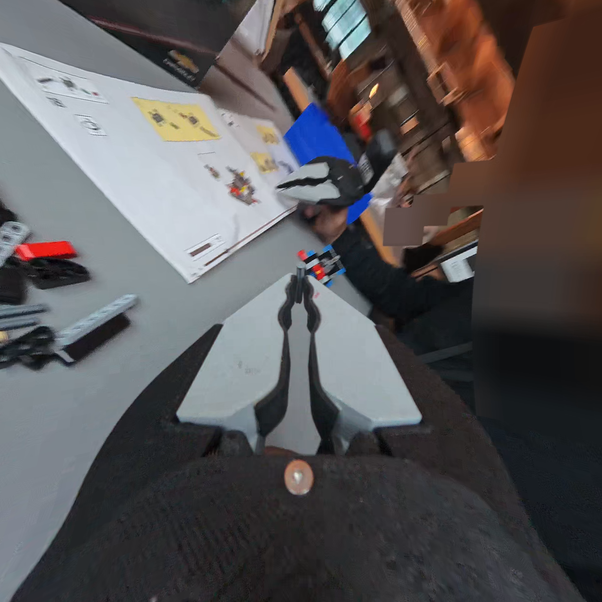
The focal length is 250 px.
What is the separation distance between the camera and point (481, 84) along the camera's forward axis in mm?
4304

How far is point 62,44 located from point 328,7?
21.148 feet

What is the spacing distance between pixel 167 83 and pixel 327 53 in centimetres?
463.3

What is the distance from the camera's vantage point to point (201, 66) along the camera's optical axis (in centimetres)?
34.7

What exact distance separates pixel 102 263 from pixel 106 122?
14.1cm

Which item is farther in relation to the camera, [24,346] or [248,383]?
[24,346]

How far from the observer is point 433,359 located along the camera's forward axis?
0.40m

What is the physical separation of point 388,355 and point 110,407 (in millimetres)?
145

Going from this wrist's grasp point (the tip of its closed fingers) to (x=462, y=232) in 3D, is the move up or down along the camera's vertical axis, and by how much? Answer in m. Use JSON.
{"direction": "up", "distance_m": 1.032}

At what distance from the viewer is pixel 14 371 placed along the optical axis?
113 mm

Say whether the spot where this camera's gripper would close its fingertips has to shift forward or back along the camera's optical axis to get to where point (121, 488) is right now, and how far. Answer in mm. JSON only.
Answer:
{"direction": "back", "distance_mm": 101}

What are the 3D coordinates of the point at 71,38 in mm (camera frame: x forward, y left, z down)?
(224, 204, -233)

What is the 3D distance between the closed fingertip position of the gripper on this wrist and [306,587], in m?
0.13

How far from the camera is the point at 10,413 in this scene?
10.7cm

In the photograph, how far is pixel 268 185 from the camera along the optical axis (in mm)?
405

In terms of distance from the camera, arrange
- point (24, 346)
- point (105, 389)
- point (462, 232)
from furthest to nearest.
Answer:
point (462, 232) > point (105, 389) > point (24, 346)

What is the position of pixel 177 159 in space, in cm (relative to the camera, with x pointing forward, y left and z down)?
(26.6, 13.0, -14.9)

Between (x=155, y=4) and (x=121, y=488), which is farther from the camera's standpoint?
(x=155, y=4)

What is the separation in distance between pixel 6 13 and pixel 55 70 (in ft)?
0.14

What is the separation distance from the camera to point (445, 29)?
4.23m

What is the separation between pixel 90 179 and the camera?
0.594ft

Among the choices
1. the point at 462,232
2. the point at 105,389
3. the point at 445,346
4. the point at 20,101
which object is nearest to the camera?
the point at 105,389

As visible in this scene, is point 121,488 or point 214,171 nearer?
point 121,488

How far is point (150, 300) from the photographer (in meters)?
0.18

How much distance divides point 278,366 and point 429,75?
251.90 inches

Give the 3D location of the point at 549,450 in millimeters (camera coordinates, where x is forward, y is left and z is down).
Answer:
(237, -234, 140)

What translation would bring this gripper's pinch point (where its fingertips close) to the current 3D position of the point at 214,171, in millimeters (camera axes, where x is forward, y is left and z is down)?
(156, 105, -143)
